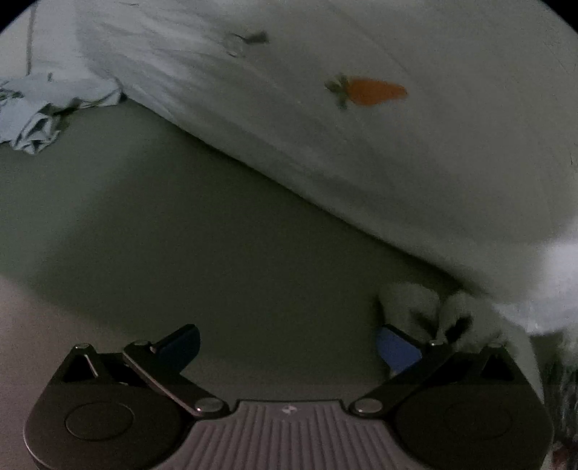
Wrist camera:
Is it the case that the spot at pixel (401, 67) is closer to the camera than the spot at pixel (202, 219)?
Yes.
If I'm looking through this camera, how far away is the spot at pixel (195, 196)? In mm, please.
In camera coordinates, the spot at pixel (195, 196) has a depth of 275 mm.
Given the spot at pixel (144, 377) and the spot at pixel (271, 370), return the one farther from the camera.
Between the spot at pixel (144, 377) and the spot at pixel (271, 370), the more distant from the lens is the spot at pixel (271, 370).
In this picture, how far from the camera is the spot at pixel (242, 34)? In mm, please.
The camera is separated from the spot at pixel (242, 34) by 191 mm.
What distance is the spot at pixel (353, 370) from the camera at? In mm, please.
Looking through the camera, the spot at pixel (353, 370) is about 229 mm away.
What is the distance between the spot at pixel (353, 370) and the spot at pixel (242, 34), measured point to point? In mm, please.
The distance of the spot at pixel (353, 370) from the spot at pixel (242, 34) is about 333 mm.
